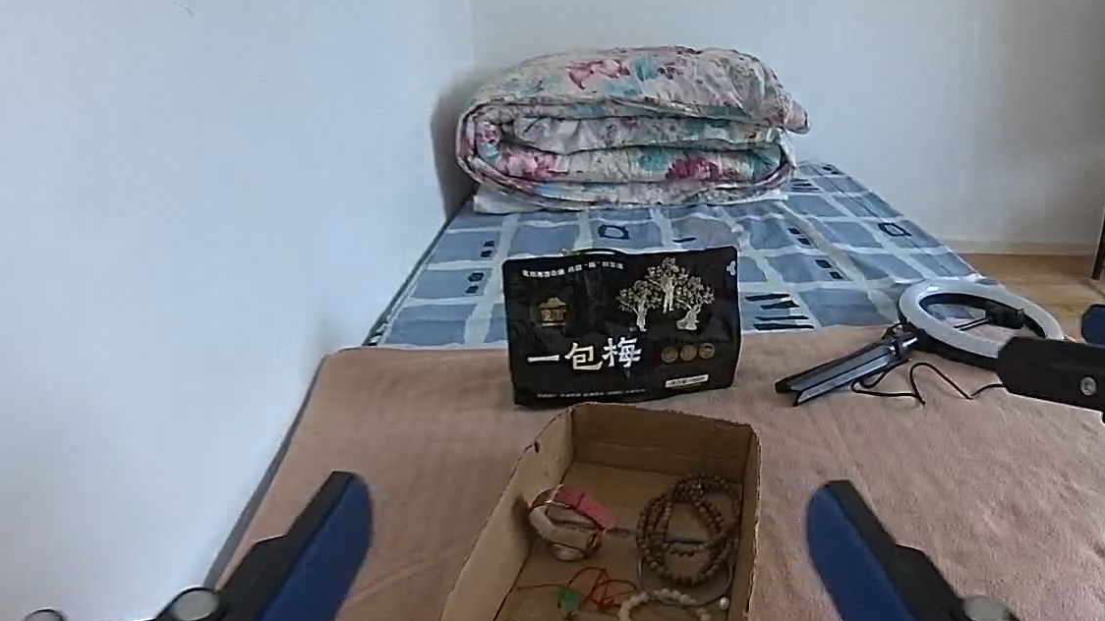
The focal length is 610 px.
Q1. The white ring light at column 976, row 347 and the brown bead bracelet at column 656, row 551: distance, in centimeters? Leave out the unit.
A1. 48

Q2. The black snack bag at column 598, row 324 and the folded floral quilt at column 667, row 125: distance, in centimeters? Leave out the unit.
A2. 75

